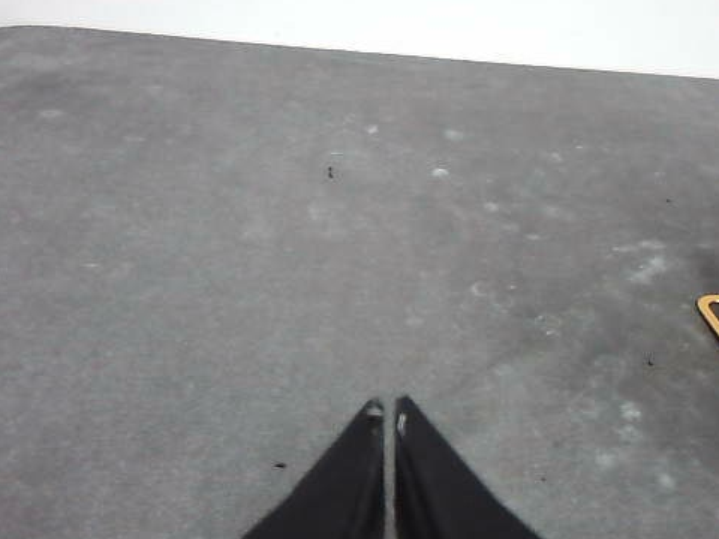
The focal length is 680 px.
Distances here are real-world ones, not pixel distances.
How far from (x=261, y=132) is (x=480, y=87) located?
0.248 m

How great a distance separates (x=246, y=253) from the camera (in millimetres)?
412

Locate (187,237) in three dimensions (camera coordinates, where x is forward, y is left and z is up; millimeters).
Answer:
(425, 106, 20)

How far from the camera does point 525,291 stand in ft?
1.304

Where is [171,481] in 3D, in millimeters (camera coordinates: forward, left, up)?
(276, 74, -84)

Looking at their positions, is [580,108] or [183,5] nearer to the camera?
[580,108]

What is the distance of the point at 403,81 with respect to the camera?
2.235 feet

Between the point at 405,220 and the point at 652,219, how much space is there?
178 mm

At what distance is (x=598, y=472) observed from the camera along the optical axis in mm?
289

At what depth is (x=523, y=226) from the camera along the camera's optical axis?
0.459 metres

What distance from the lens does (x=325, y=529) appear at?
0.267 ft

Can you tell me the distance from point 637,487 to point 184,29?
622mm

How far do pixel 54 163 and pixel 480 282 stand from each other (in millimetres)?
315

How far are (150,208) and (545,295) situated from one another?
25.7 centimetres

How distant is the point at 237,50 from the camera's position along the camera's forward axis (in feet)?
2.393

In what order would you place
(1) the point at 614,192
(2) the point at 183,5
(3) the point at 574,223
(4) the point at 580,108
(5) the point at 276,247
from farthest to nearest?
(2) the point at 183,5, (4) the point at 580,108, (1) the point at 614,192, (3) the point at 574,223, (5) the point at 276,247

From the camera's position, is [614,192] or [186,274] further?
[614,192]

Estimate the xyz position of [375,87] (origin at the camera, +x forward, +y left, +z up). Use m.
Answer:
(0.664, -0.015, 0.179)

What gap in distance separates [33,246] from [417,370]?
0.239 meters

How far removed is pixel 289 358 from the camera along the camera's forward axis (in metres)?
0.339

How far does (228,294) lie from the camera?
1.243 feet

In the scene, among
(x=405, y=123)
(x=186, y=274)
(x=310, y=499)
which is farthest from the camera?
(x=405, y=123)

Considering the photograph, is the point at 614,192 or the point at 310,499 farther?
the point at 614,192
